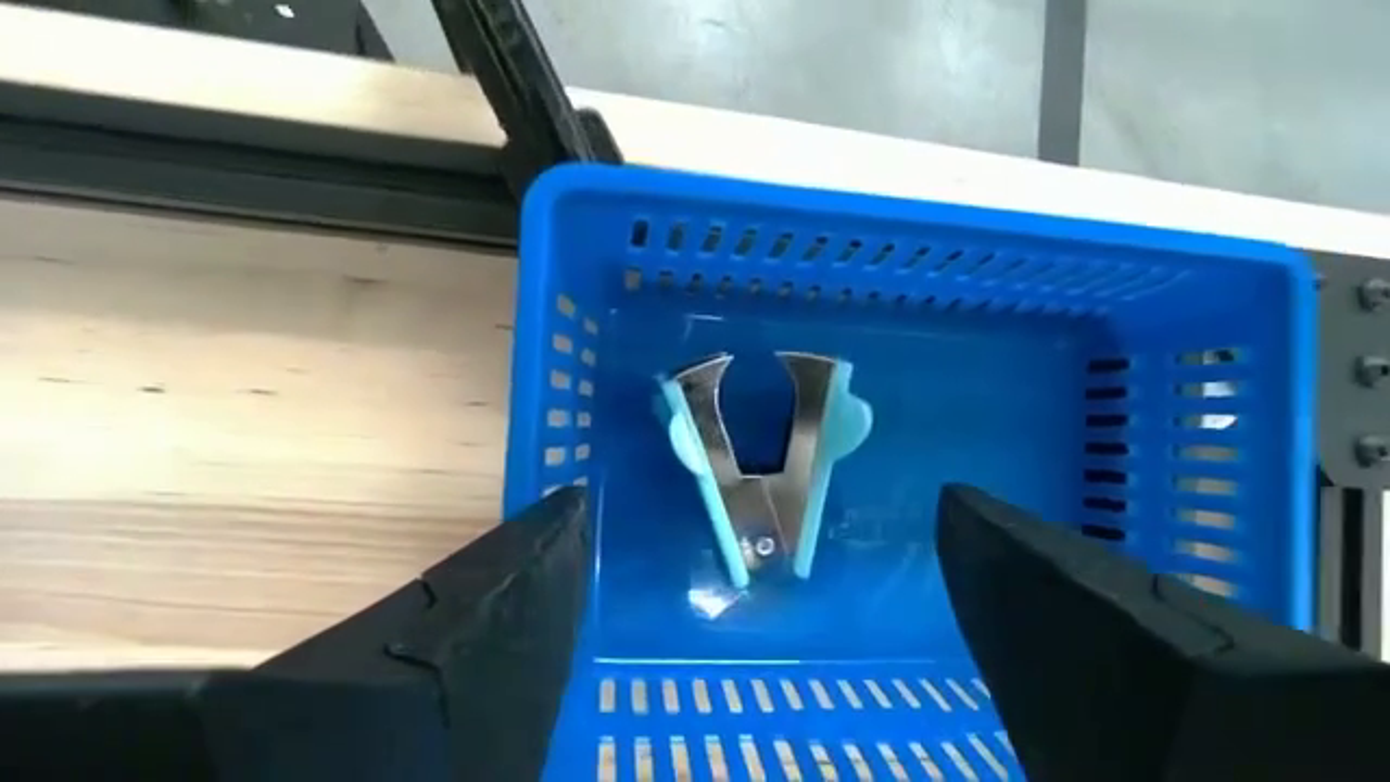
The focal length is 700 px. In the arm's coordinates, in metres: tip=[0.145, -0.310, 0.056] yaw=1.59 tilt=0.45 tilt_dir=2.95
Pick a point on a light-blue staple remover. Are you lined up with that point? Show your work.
Light-blue staple remover: pixel (759, 513)
Spot straight below the gripper: (728, 489)
Error right in the picture: about 0.007 m
Error up in the picture: about -0.006 m
Picture right, in the arm's axes = (cos(yaw), sin(yaw)) = (cos(1.59), sin(1.59)) = (-0.019, 1.000)
Picture up, in the arm's axes = (-sin(yaw), cos(yaw)) = (-1.000, -0.019)
Move = error right * picture right + error up * picture up = 0.007 * (-0.019, 1.000) + (-0.006) * (-1.000, -0.019) = (0.006, 0.007) m
Goal = tip + move = (0.145, -0.310) + (0.006, 0.007) = (0.151, -0.303) m
Length of the move = sqrt(0.006^2 + 0.007^2) = 0.009 m
Lined up (within 0.02 m)? 0.009 < 0.02, so yes
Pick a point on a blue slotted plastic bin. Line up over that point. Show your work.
Blue slotted plastic bin: pixel (1089, 294)
Spot straight below the gripper: (728, 489)
Error right in the picture: about 0.081 m
Error up in the picture: about 0.044 m
Picture right, in the arm's axes = (cos(yaw), sin(yaw)) = (cos(1.59), sin(1.59)) = (-0.019, 1.000)
Picture up, in the arm's axes = (-sin(yaw), cos(yaw)) = (-1.000, -0.019)
Move = error right * picture right + error up * picture up = 0.081 * (-0.019, 1.000) + 0.044 * (-1.000, -0.019) = (-0.046, 0.080) m
Goal = tip + move = (0.145, -0.310) + (-0.046, 0.080) = (0.099, -0.230) m
Length of the move = sqrt((-0.046)^2 + 0.080^2) = 0.092 m
Already lined up (within 0.02 m)? 0.092 >= 0.02, so no
